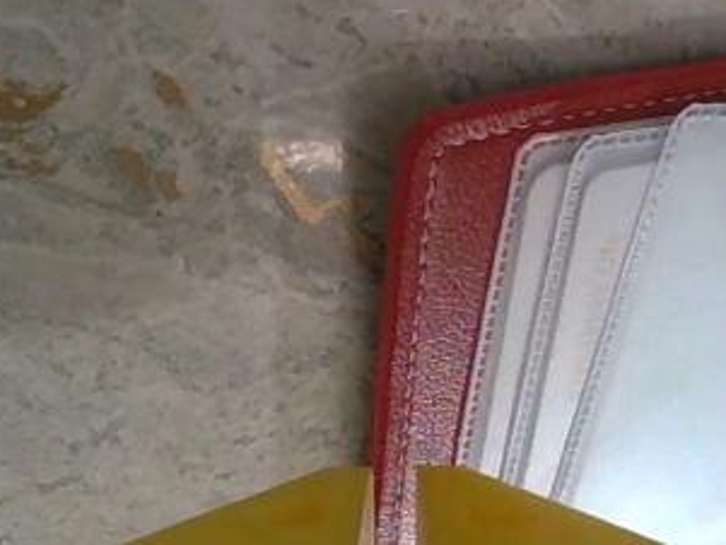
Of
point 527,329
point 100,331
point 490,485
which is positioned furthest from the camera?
point 527,329

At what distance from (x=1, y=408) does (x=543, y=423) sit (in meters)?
0.075

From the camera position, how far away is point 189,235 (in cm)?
10.4

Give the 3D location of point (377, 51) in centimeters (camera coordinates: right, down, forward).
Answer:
(0.2, -2.4, 9.9)

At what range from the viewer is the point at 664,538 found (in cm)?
17.3

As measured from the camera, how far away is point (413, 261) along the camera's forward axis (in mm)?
114

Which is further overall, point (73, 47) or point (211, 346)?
point (211, 346)

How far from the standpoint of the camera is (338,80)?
0.100 metres

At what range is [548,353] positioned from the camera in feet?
0.434

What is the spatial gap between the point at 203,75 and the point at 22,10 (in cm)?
1.8

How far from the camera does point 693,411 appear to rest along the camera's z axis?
15.2cm

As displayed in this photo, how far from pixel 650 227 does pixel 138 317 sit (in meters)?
0.066

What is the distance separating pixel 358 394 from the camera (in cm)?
12.8

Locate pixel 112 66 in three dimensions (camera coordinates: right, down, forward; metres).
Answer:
(-0.024, -0.020, 0.089)

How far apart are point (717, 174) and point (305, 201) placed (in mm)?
56

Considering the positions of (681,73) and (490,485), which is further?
(681,73)

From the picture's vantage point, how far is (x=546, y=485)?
0.491 feet

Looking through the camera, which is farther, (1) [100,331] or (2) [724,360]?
(2) [724,360]

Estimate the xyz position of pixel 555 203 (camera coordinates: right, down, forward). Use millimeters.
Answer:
(24, -9, 117)

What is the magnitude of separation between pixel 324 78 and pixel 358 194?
16 mm

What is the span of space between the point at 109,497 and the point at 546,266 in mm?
62

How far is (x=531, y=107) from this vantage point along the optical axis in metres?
0.107

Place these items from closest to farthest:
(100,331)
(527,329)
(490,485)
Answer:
(490,485) < (100,331) < (527,329)
